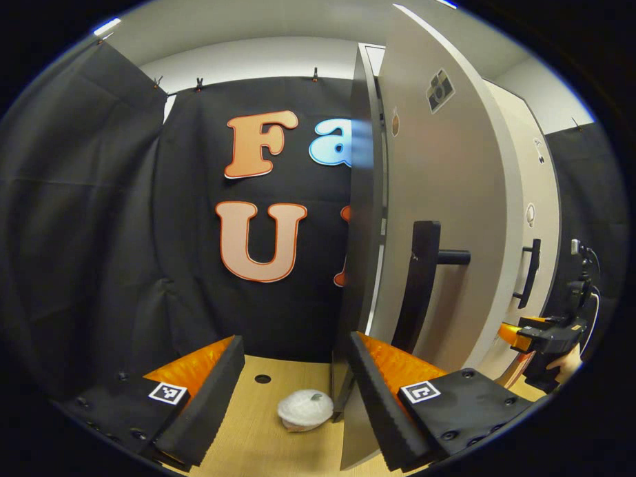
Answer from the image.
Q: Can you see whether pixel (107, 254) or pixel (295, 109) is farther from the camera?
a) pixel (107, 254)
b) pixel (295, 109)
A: b) pixel (295, 109)
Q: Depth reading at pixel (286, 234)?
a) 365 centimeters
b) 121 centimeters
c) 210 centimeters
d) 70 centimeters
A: d) 70 centimeters
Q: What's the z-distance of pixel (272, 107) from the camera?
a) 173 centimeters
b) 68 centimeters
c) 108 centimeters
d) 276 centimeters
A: b) 68 centimeters
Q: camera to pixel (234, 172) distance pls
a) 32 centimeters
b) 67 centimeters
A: b) 67 centimeters
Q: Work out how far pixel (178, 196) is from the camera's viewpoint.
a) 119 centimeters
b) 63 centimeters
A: b) 63 centimeters
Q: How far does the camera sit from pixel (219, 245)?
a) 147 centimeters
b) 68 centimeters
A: b) 68 centimeters
